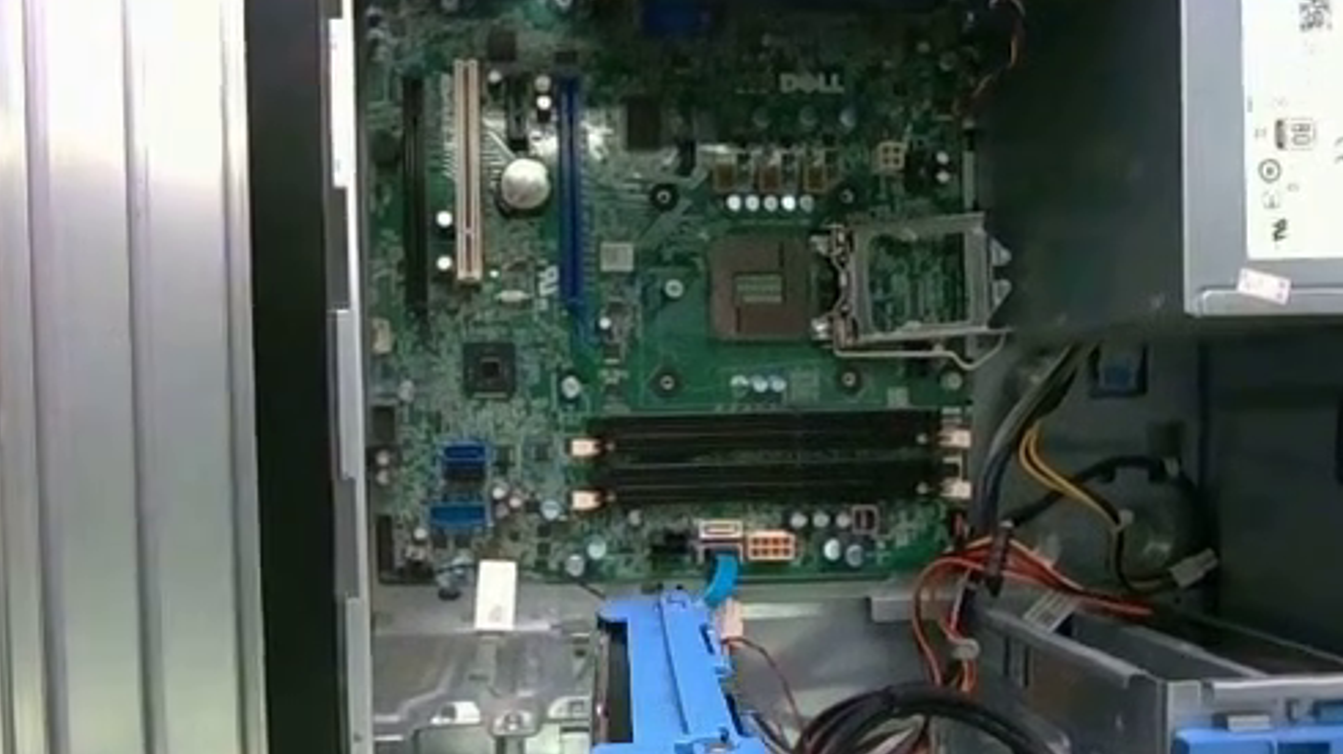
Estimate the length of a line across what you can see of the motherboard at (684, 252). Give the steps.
Real span: about 21.8 cm
Endpoints: (681, 32), (690, 572)
Span in pixels = sqrt((690 - 681)^2 + (572 - 32)^2) = 540 px
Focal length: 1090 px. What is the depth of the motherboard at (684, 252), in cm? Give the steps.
Distance from the camera = focal length * real span / span in pixels = 1090 * 21.8 / 540 = 44.0 cm
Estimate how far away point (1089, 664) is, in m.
0.340
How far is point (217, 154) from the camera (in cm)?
44.4
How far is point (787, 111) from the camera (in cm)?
44.0
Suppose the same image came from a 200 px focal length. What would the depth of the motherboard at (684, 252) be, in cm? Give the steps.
Distance from the camera = focal length * real span / span in pixels = 200 * 21.8 / 540 = 8.1 cm
